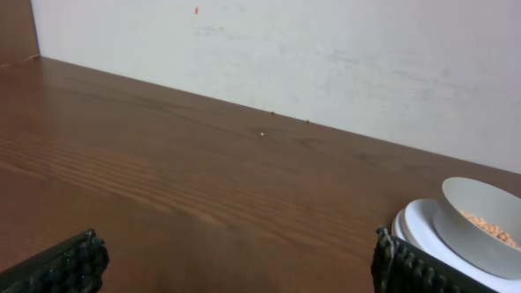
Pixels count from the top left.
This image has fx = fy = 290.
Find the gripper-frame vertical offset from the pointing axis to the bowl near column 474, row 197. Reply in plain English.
The up/down move of the end effector in its own frame that lines it up with the bowl near column 474, row 197 is 0.131 meters down.
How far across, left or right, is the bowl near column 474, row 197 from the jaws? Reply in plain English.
Laterally, the bowl lies away from the gripper tips by 0.284 meters right.
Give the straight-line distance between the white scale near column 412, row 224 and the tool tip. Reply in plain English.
The gap between the jaw tips and the white scale is about 0.304 meters.
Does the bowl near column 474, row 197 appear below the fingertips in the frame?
No.
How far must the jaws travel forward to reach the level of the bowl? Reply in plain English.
Depth-wise, along the approach, the bowl lies in front of the fingers by 0.214 meters.
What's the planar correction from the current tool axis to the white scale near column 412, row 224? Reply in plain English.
The alignment correction needed for the white scale near column 412, row 224 in the gripper frame is 0.195 meters right and 0.145 meters down.
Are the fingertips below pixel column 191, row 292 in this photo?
No.
